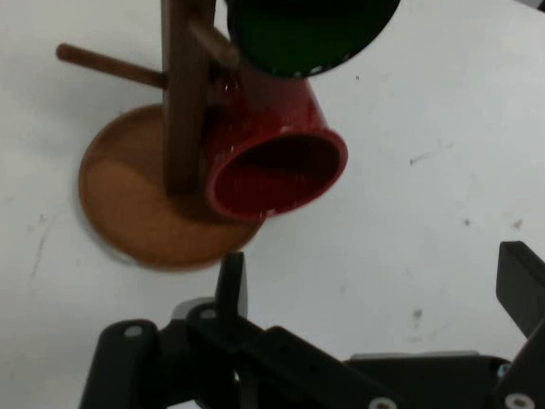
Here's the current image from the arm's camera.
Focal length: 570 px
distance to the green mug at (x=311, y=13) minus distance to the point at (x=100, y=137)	-12.8cm
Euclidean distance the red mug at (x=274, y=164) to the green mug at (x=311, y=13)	13.9cm
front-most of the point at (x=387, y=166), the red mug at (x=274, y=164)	The red mug at (x=274, y=164)
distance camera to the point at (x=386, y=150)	50.8cm
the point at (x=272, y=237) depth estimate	44.9cm
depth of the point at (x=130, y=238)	41.6cm
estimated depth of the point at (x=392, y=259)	45.9cm
